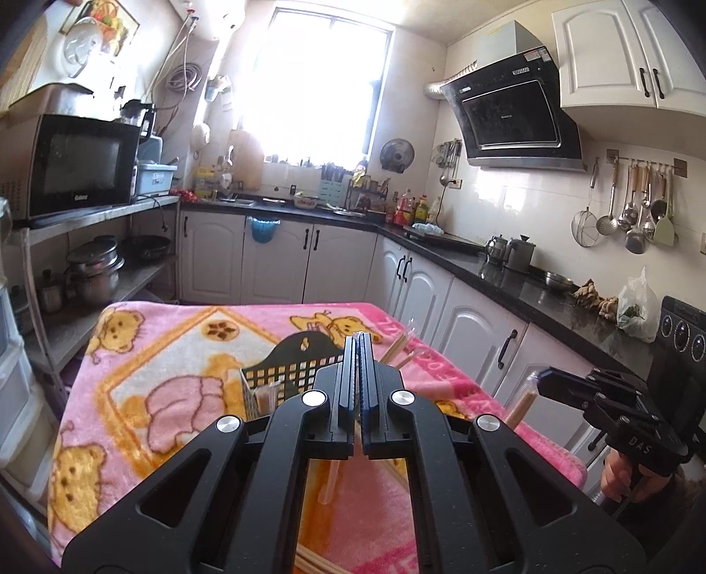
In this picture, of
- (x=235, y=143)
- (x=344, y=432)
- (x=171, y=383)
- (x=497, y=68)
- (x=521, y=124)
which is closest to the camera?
(x=344, y=432)

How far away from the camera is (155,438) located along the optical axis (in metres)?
0.26

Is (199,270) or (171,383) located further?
(199,270)

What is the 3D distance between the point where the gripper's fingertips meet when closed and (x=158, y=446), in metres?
0.34

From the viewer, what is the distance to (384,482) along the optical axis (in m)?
0.29

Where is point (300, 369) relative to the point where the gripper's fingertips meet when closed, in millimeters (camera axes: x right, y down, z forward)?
(-69, 83, 217)

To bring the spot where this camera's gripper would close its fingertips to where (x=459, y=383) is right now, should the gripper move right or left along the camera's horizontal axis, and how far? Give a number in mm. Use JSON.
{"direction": "right", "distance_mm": 231}

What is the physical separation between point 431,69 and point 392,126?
2.610 feet

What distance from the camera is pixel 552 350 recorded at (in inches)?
21.04

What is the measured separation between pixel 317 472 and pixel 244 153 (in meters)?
2.10

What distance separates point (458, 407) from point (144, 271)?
55.11 inches

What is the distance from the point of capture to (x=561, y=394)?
130 millimetres

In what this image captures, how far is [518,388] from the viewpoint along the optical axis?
0.62m

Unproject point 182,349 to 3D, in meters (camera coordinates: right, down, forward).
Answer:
(-0.343, 0.136, 0.462)

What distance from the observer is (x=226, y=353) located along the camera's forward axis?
0.49 meters

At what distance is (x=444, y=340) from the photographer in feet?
3.28

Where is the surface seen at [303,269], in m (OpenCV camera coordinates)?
(-0.307, -0.076, 1.688)

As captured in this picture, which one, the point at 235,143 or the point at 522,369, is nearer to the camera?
the point at 522,369

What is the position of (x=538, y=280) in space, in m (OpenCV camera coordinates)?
(0.844, -0.005, 1.027)

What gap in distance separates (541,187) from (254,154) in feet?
6.39

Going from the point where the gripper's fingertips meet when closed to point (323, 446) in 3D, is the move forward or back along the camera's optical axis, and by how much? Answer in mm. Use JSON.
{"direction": "back", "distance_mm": 66}

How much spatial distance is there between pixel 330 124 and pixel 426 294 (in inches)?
66.65

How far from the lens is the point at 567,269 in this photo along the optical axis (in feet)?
3.16

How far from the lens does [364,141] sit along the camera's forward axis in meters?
2.12

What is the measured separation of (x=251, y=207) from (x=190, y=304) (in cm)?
75.8

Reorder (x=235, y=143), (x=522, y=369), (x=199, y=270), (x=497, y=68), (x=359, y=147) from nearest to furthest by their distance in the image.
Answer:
(x=522, y=369), (x=497, y=68), (x=199, y=270), (x=235, y=143), (x=359, y=147)

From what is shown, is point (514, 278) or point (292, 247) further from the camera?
point (292, 247)
